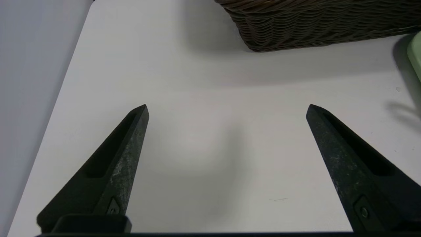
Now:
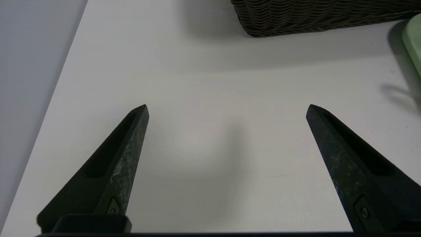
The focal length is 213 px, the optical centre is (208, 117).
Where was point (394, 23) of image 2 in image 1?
[399, 37]
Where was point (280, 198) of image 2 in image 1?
[283, 222]
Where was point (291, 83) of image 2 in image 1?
[294, 100]
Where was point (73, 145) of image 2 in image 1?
[74, 163]
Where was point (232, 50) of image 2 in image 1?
[234, 65]
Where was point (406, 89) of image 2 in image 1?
[413, 108]
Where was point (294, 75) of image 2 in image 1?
[297, 91]
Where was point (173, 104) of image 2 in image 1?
[174, 122]
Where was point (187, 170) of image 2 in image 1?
[188, 191]
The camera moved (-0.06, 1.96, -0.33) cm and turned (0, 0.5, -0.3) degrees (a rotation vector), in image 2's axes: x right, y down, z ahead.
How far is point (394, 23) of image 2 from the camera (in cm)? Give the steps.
Same point in image 1: (399, 37)
Lens distortion: small
Corrected for the turn = (399, 37) rotated by (0, -0.5, 0.3) degrees = (396, 39)
Parallax in y = 39 − 23 = 16 px
Pixels from centre = 39 − 117 = -78 px
Depth = (focal length × move down − pixels from centre × move ahead) ÷ parallax = (213 × 1.96 − (-78) × (-0.33)) ÷ 16 = (417.48 − 25.74) ÷ 16 = 391.74 ÷ 16 = 24.5 cm
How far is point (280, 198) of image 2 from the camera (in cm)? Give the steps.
Same point in image 1: (283, 222)
Lens distortion: small
Corrected for the turn = (283, 222) rotated by (0, -0.5, 0.3) degrees = (280, 222)
Parallax in y = 222 − 198 = 24 px
Pixels from centre = 222 − 117 = 105 px
Depth = (focal length × move down − pixels from centre × move ahead) ÷ parallax = (213 × 1.96 − 105 × (-0.33)) ÷ 24 = (417.48 − (-34.65)) ÷ 24 = 452.13 ÷ 24 = 18.8 cm
